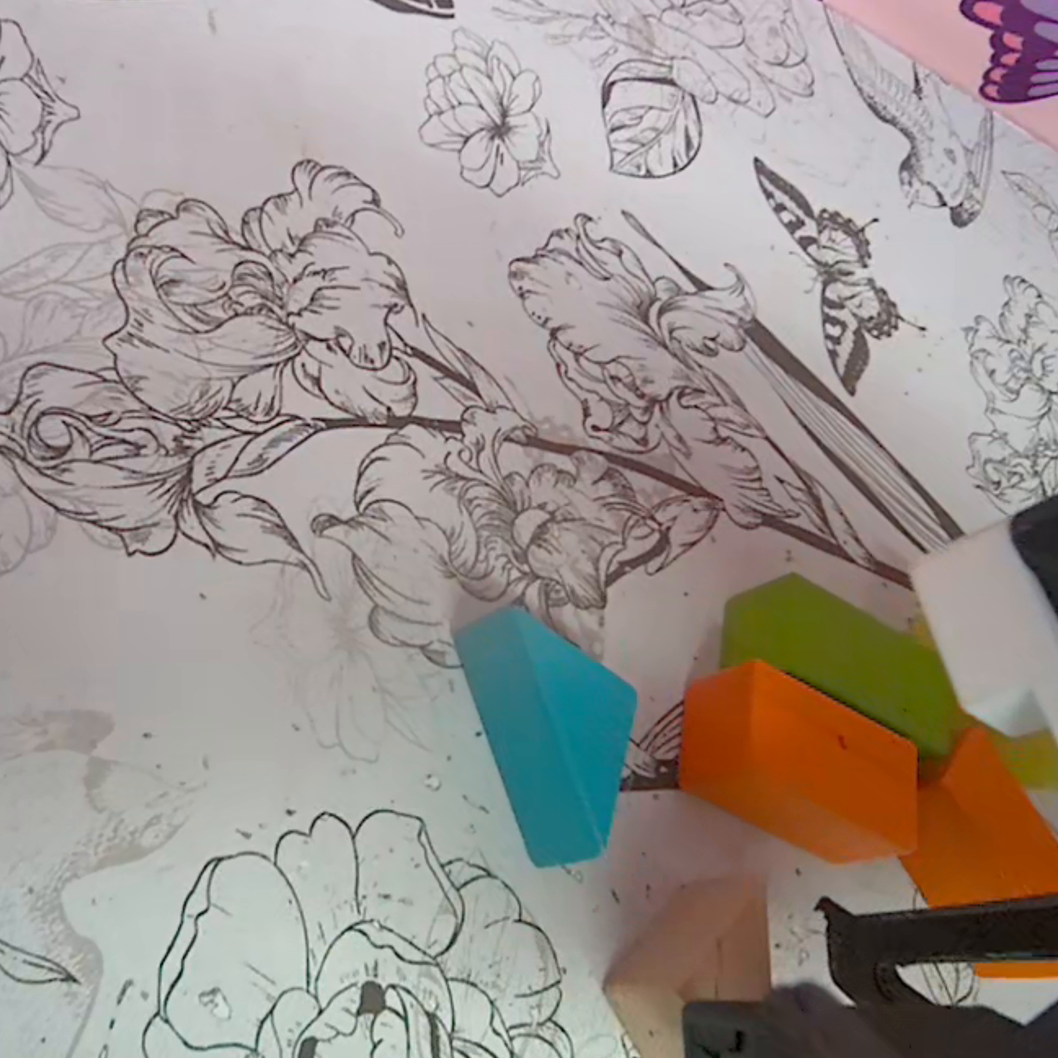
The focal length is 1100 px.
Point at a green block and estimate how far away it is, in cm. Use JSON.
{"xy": [861, 662], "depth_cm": 32.2}
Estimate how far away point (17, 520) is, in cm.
25.3
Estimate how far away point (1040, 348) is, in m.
0.489
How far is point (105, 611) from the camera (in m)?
0.255
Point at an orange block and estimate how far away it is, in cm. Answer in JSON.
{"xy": [795, 763], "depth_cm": 29.5}
